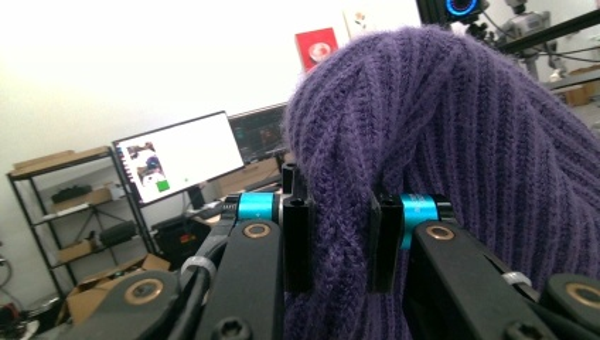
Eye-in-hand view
### Depth to the spot at pixel (16, 16), please. Round it.
2.6 m

### distance camera the purple ribbed knitted hat at (453, 149)
Round it.
0.1 m

### Would the spot at pixel (351, 213) be more than 0.21 m from the camera in this shot?
no

### Does the camera see the spot at pixel (227, 37) from a shorter distance than the spot at pixel (156, 276)?
no

